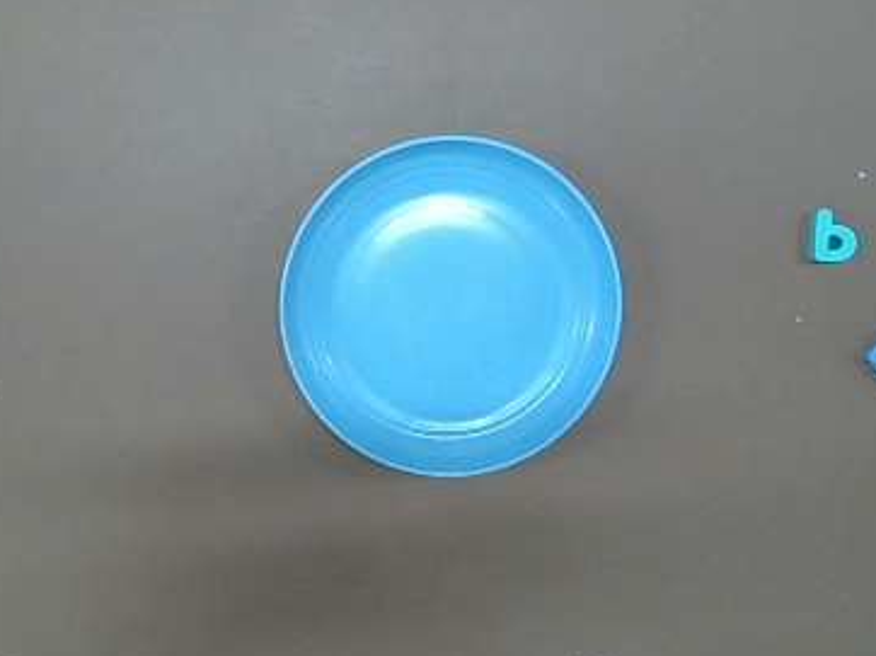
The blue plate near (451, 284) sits 55.6 cm from the camera.
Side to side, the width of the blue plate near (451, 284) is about 19.6 cm.
